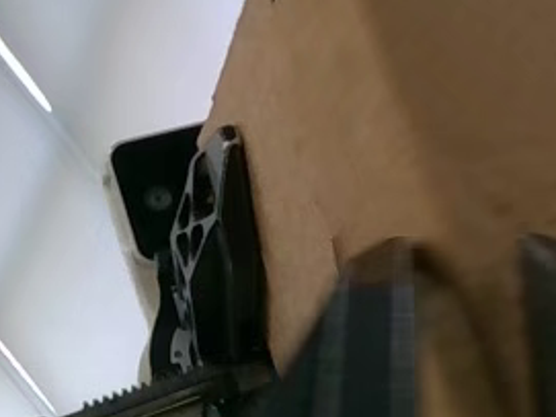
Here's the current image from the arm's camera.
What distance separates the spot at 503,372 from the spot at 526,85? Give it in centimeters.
4.4cm
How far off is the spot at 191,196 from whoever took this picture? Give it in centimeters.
19.2cm
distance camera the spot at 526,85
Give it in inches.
4.6in
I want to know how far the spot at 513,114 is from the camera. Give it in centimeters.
11.4cm
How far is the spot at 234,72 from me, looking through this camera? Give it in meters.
0.171m
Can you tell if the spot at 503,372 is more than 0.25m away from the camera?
no
